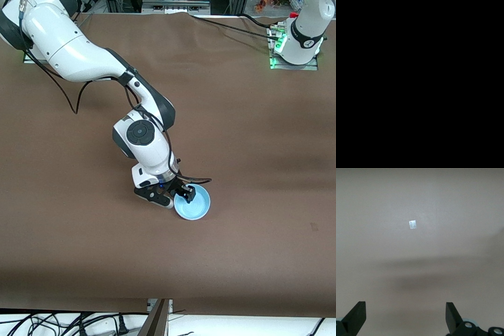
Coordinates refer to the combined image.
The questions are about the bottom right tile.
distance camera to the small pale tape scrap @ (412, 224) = 52 cm.
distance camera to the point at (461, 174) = 50 cm.
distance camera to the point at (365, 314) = 15 cm.
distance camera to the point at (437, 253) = 53 cm.
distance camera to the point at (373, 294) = 55 cm.
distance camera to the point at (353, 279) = 54 cm.
